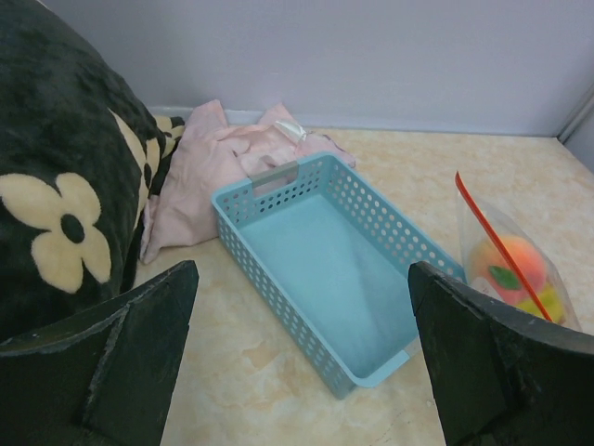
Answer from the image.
Question: Which is the more faraway one, the surface at (x=516, y=119) or the surface at (x=266, y=153)?
[A] the surface at (x=266, y=153)
[B] the surface at (x=516, y=119)
Answer: B

Question: Depth of the surface at (x=225, y=321) from the viewer?
[A] 11.6 cm
[B] 43.8 cm
[C] 22.5 cm
[D] 85.4 cm
Answer: B

Question: How far are the surface at (x=225, y=321) and the surface at (x=200, y=239) from each other?
[A] 12.3 cm
[B] 20.4 cm
Answer: A

Question: Next: the surface at (x=145, y=404) or the surface at (x=488, y=132), which is closer to the camera?
[A] the surface at (x=488, y=132)
[B] the surface at (x=145, y=404)
Answer: B

Question: From where the camera sits, does the surface at (x=420, y=144) lie nearer than the surface at (x=200, y=239)?
[A] No
[B] Yes
Answer: A

